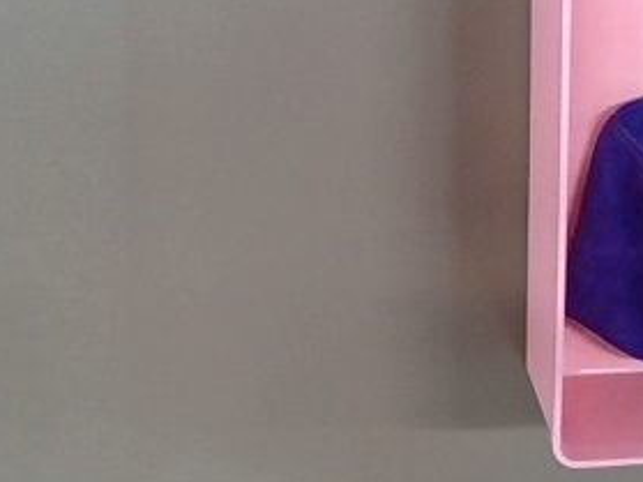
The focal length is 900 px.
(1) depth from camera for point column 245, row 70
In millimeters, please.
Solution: 556
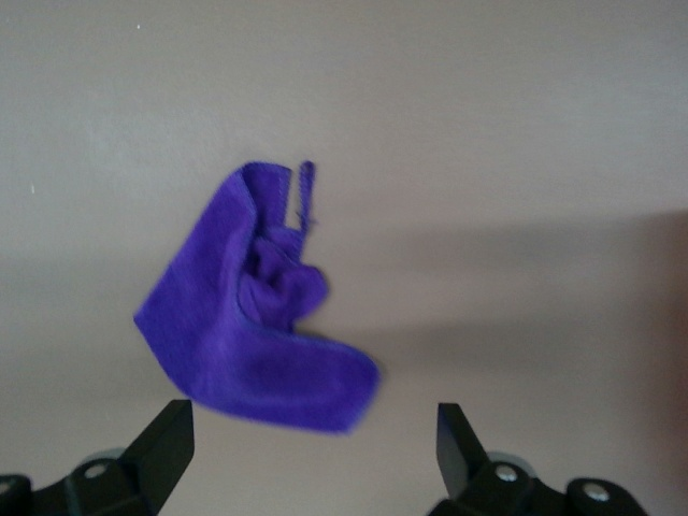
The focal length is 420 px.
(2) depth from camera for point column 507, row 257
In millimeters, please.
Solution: 292
